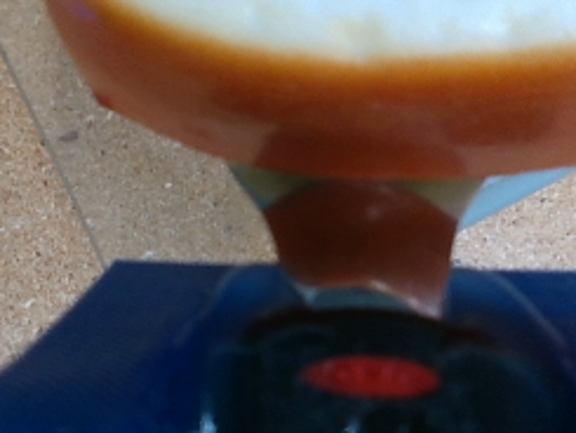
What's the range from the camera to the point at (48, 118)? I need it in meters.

0.256 m

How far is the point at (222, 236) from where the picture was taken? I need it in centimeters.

24.6 cm

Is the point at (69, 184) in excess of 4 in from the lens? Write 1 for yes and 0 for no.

1

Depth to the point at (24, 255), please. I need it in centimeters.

24.5 cm

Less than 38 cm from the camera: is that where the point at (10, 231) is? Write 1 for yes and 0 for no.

1

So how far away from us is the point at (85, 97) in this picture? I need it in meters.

0.258 m

